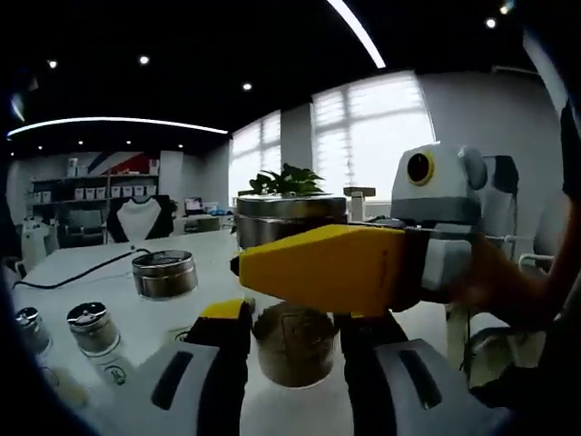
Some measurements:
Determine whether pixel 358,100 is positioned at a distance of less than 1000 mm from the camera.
No
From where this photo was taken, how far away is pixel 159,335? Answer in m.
Close to 0.160 m.
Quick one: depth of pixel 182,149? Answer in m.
4.401 m or so.
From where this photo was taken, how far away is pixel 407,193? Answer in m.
Approximately 0.135 m.
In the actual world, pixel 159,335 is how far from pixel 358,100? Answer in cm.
They're about 288.4 cm apart.
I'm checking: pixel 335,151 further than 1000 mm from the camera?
Yes
